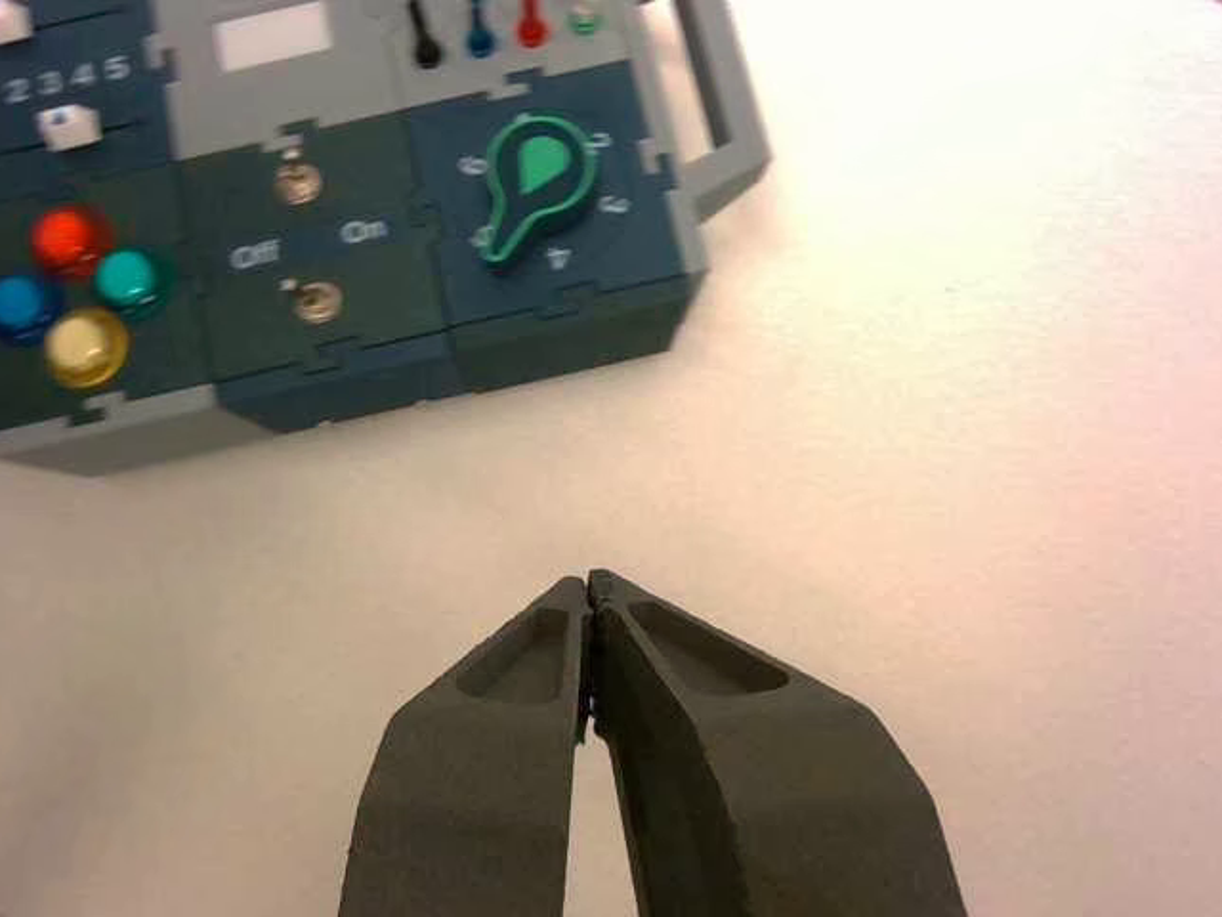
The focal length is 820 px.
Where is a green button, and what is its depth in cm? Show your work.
Pixel: (128, 281)
Opposite edges: (100, 293), (155, 266)
Apparent span = √((155 − 100)² + (293 − 266)²) = 61 px
True span ≈ 2.4 cm
Distance = focal length × true span ÷ apparent span = 820 × 2.4 ÷ 61 = 32.3 cm
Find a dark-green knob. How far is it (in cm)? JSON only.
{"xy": [531, 176], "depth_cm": 31.5}
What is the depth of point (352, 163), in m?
0.34
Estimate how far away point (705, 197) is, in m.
0.34
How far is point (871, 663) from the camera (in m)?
0.39
